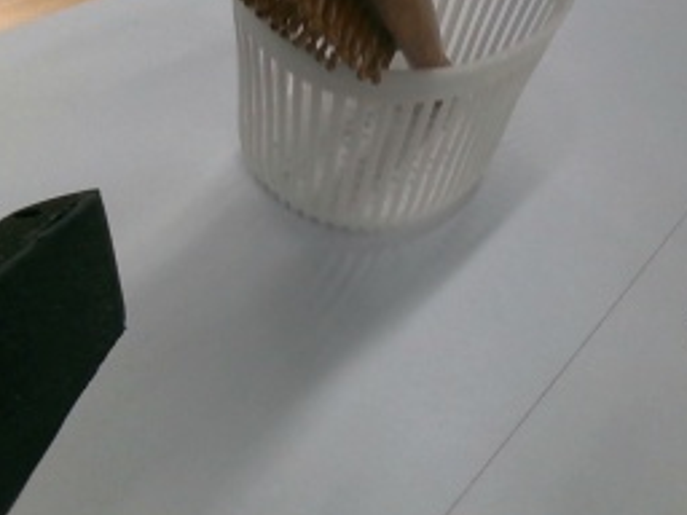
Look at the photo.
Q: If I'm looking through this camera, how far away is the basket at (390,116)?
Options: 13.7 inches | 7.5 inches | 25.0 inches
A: 7.5 inches
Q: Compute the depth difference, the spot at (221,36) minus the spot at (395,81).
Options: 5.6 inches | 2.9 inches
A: 5.6 inches
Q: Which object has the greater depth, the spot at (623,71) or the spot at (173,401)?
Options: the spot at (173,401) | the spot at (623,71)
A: the spot at (623,71)
